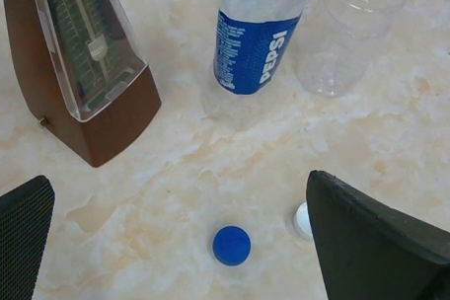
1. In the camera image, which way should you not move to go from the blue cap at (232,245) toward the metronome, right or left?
right
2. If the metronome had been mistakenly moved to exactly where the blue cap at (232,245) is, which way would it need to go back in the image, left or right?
left
